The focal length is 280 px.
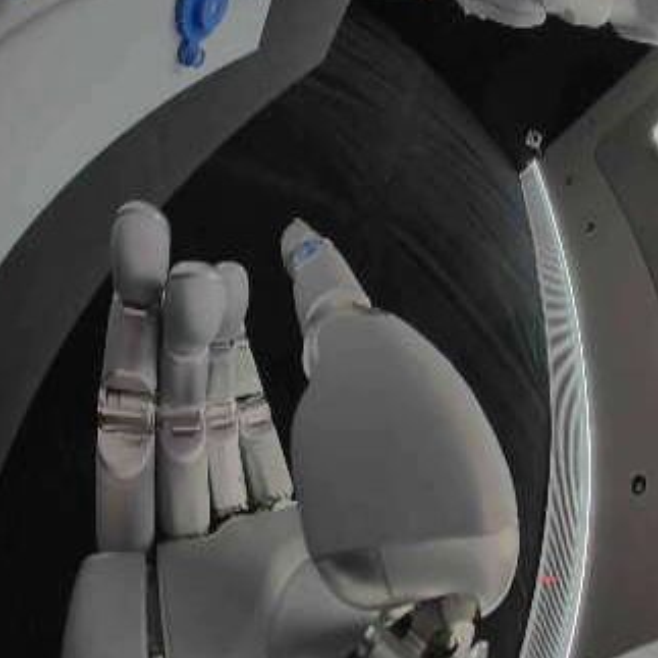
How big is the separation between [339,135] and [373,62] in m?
1.057

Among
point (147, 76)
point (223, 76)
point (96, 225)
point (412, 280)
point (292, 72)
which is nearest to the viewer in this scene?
point (147, 76)

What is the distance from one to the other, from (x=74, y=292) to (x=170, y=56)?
0.212 metres

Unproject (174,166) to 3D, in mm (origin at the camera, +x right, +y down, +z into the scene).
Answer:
(-193, -172, 294)

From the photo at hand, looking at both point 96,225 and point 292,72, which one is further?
point 292,72

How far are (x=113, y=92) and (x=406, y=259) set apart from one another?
3.217 feet

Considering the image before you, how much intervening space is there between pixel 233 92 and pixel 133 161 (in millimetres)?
190

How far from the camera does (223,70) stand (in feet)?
0.888

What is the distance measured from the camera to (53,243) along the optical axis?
15.3 centimetres

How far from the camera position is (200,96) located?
263 millimetres

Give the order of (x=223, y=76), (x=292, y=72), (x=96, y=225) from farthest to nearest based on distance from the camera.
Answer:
1. (x=292, y=72)
2. (x=223, y=76)
3. (x=96, y=225)

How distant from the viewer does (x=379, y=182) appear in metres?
1.089

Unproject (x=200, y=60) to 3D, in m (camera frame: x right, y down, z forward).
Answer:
(-0.108, -0.198, 0.187)

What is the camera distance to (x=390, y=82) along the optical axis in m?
1.597

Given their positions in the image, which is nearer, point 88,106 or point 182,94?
point 88,106

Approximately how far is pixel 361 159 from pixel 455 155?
3.254 ft

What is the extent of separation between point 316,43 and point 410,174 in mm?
848

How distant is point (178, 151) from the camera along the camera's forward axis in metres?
0.286

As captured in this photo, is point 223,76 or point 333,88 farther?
point 333,88

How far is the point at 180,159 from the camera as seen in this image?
0.985 ft

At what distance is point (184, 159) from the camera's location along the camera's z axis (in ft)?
1.022

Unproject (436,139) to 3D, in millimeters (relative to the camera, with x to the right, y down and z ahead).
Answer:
(720, -984, 1589)

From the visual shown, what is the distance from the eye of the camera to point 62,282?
18.2cm
